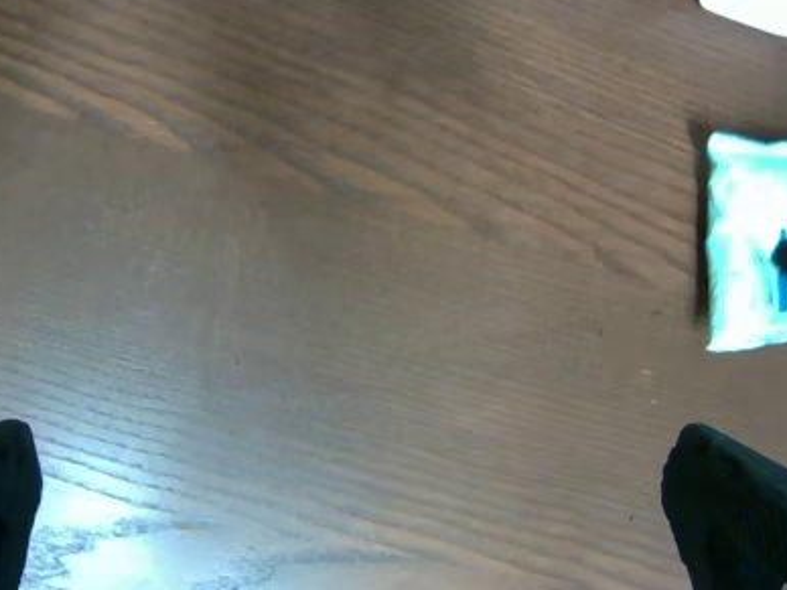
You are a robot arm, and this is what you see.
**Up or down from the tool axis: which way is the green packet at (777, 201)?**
Shift down.

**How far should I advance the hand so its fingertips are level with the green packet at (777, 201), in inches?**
12.0 inches more.

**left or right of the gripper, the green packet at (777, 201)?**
right

